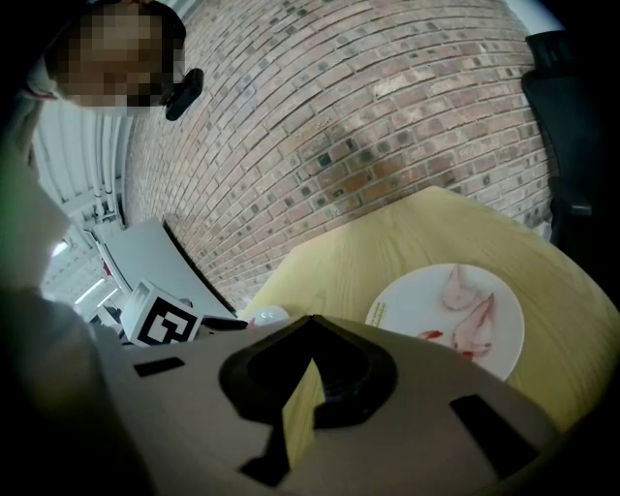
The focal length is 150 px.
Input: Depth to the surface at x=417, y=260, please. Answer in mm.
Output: 197 mm
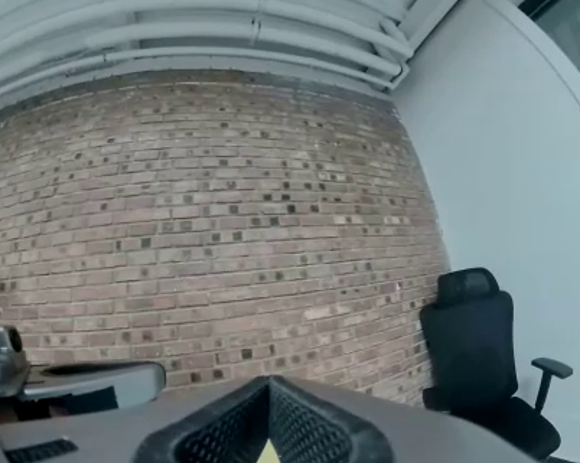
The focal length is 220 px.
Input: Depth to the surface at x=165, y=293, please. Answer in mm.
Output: 711 mm
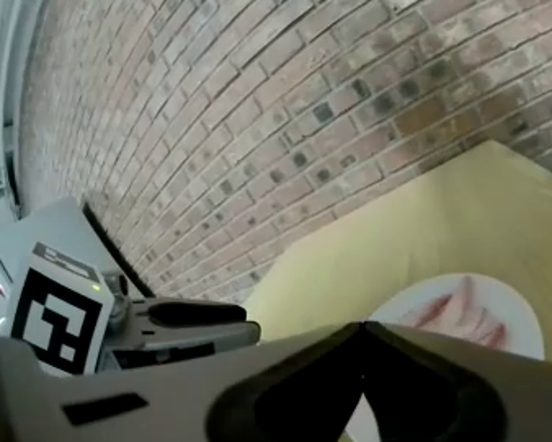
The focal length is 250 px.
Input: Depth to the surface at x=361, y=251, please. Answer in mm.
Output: 380 mm
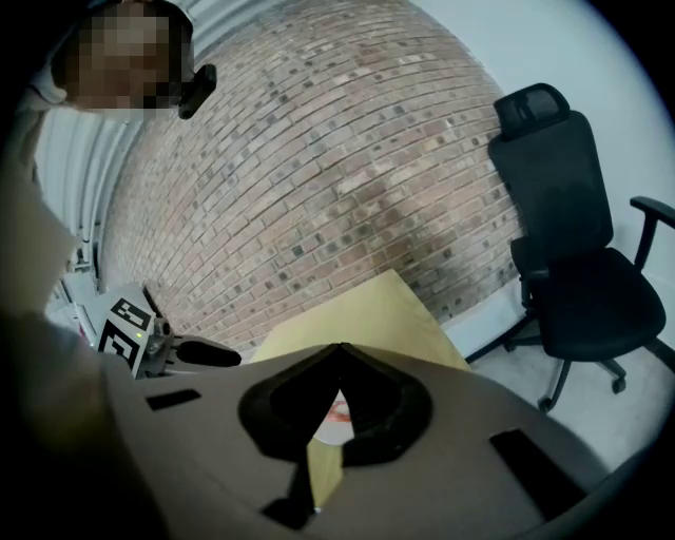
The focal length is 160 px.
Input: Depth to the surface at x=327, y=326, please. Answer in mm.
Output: 469 mm
